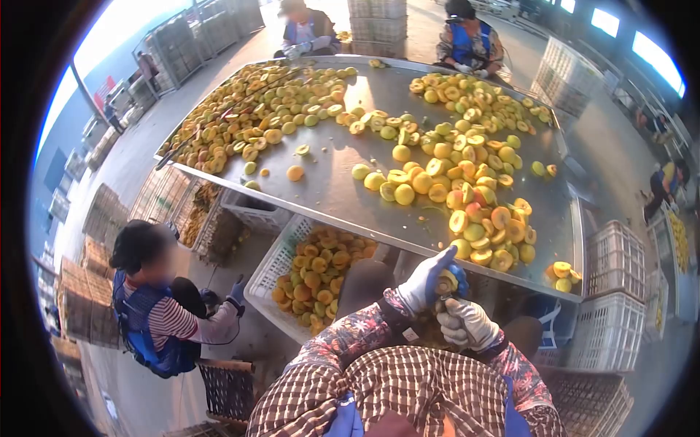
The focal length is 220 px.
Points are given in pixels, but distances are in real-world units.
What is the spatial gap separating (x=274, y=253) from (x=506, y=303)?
1.044 metres

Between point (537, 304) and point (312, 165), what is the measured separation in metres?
1.024

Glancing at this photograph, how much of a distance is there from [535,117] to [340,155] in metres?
1.114

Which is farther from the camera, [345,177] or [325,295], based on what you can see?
[325,295]

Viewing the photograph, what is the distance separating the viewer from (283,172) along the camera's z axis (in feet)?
2.428

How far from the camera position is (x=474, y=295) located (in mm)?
772

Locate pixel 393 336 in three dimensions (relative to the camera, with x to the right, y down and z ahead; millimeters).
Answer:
(43, 209, 385)

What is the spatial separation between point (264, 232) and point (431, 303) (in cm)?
93.6

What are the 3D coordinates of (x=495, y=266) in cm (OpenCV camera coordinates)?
(33.9, 10.9, 53.6)

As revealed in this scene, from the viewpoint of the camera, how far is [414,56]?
193.4cm

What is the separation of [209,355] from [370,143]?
125.2cm

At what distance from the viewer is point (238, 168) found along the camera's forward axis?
2.598 ft

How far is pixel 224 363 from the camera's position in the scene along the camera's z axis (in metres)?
0.551

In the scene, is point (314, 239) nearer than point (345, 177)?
No

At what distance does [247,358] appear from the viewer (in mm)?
812

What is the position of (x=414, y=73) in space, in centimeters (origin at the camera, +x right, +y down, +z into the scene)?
(24.2, -86.4, 103.4)

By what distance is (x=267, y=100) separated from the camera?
3.019 ft

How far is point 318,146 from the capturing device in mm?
802

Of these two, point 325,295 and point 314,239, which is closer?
point 325,295

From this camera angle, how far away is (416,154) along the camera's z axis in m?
0.784

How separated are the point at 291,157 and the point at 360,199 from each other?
13.32 inches
